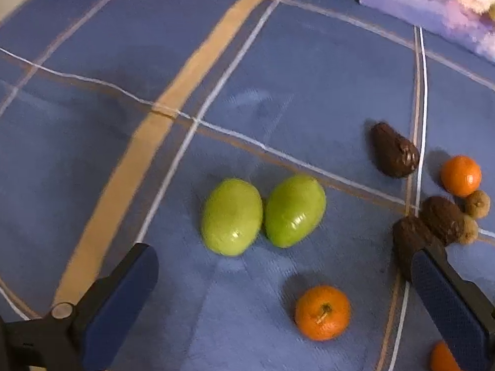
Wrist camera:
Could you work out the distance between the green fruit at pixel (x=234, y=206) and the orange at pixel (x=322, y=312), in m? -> Around 0.085 m, point to point.
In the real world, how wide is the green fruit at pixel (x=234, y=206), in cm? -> That'd be about 3.8 cm.
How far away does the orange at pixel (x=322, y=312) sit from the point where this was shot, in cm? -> About 16.6 cm.
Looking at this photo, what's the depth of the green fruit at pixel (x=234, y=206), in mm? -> I'd estimate 187 mm.
